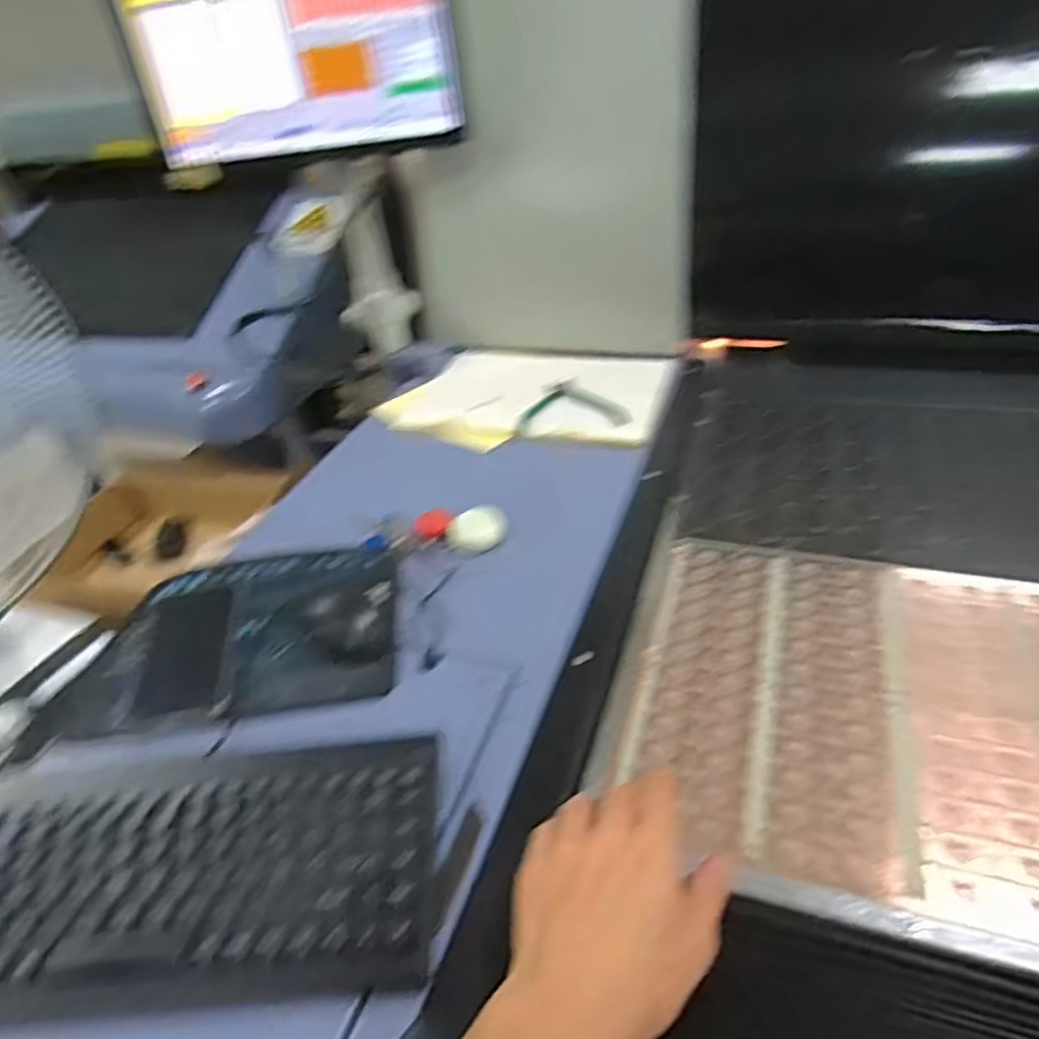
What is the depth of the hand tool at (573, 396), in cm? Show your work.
Opposite edges: (516, 424), (630, 416)
Real size across the view ≈ 13.9 cm
Size in the image = √((630 − 516)² + (424 − 416)²) = 114 px
Focal length ≈ 720 px
Distance = focal length × real size / size in the image = 720 × 13.9 / 114 = 87.8 cm
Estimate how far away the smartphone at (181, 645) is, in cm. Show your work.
Opposite edges: (196, 592), (171, 714)
Real size across the view ≈ 10.3 cm
Size in the image = √((196 − 171)² + (714 − 592)²) = 125 px
Distance = focal length × real size / size in the image = 720 × 10.3 / 125 = 59.3 cm
